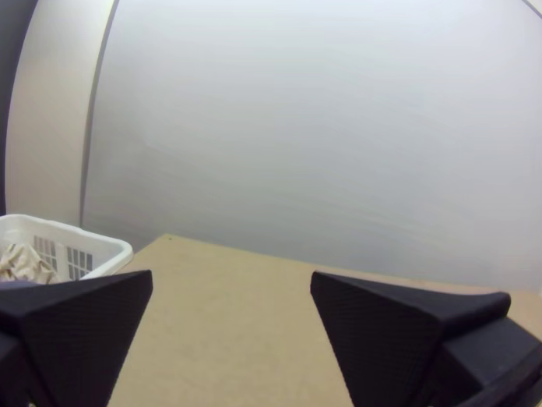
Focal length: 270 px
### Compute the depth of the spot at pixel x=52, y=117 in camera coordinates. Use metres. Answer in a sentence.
Relative to the camera, the spot at pixel x=52, y=117 sits at a depth of 0.671 m.

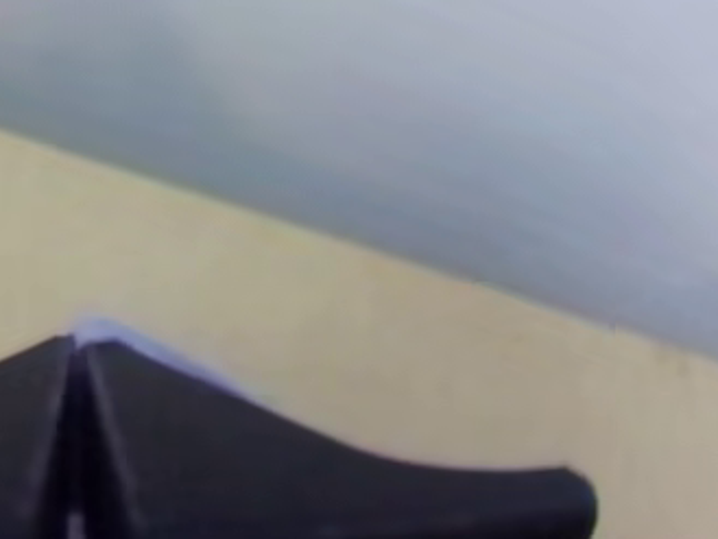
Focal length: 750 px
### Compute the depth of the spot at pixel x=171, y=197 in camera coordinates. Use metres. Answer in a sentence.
Relative to the camera, the spot at pixel x=171, y=197 sits at a depth of 0.449 m.

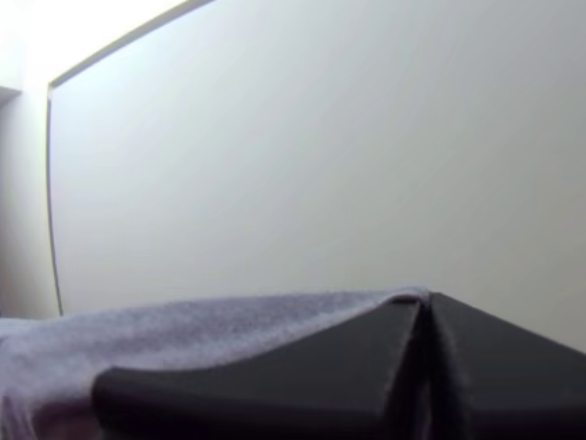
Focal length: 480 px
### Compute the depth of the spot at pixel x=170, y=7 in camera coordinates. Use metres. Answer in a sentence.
Relative to the camera, the spot at pixel x=170, y=7 sits at a depth of 1.027 m.

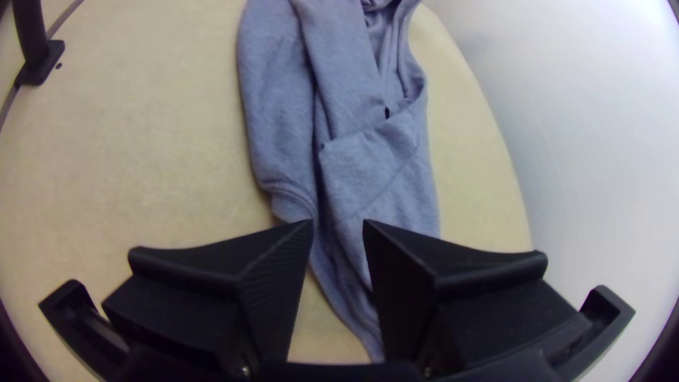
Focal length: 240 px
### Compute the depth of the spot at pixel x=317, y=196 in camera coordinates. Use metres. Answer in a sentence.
Relative to the camera, the spot at pixel x=317, y=196 sits at a depth of 0.139 m.

